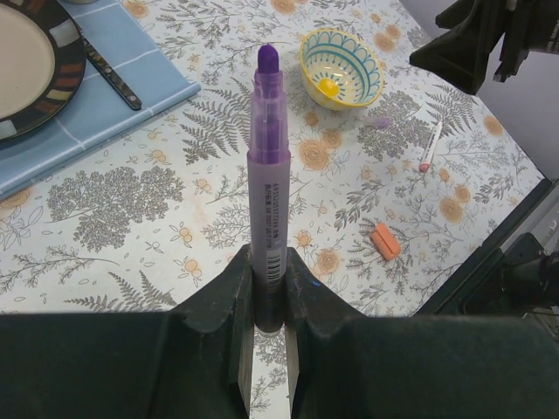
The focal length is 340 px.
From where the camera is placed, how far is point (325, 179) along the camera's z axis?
44.2cm

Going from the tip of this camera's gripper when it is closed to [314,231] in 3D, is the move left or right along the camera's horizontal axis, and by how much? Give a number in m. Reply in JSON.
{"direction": "right", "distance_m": 0.051}

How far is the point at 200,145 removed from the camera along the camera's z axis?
1.326 ft

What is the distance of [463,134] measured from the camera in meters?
0.556

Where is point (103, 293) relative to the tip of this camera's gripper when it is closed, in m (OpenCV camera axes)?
(-0.158, 0.058, 0.171)

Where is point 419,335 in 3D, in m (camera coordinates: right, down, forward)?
(0.014, 0.012, 0.032)

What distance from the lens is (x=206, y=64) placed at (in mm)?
447

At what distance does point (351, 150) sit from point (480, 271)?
9.62 inches

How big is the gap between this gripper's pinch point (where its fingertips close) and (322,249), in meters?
0.265

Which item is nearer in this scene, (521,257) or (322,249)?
(322,249)

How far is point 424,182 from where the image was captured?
0.494 meters

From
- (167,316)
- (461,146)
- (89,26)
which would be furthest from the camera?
(461,146)

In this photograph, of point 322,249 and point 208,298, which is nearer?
point 208,298

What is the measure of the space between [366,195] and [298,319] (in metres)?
0.400

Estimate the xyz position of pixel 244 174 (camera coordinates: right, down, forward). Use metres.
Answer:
(-0.033, -0.046, 0.409)

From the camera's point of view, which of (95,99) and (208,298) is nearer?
(208,298)

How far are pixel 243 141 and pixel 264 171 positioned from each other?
350 mm

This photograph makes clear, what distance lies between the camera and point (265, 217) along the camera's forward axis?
0.307 ft

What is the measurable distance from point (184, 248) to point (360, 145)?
280 millimetres

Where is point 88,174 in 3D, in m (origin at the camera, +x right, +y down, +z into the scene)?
(-0.191, -0.040, 0.353)

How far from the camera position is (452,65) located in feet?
1.056

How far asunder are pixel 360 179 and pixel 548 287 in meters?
0.253

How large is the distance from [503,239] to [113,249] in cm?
52.7

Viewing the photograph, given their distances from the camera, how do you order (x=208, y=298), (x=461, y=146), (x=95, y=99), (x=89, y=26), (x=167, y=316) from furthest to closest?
(x=461, y=146) → (x=89, y=26) → (x=95, y=99) → (x=208, y=298) → (x=167, y=316)

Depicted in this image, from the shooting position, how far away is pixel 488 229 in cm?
50.2

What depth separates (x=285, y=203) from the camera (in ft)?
0.308

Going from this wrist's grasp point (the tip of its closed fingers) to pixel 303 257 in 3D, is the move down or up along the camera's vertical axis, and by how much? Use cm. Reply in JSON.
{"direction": "down", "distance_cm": 3.3}
